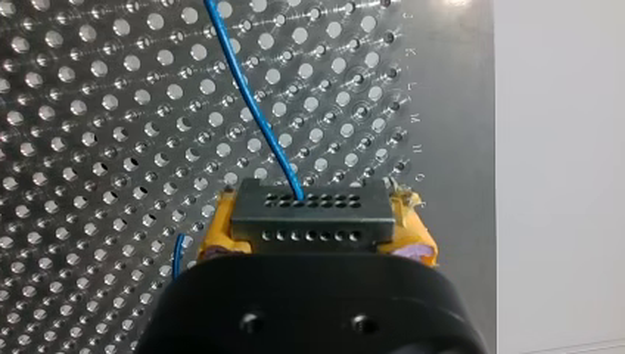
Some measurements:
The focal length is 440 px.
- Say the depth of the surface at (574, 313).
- 396 mm
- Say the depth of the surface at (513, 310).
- 385 mm
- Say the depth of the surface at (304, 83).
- 296 mm
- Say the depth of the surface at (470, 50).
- 291 mm
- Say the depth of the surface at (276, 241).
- 119 mm
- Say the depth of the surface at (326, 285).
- 83 mm
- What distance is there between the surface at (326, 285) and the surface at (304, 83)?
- 231 mm
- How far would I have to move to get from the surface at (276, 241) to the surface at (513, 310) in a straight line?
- 335 mm
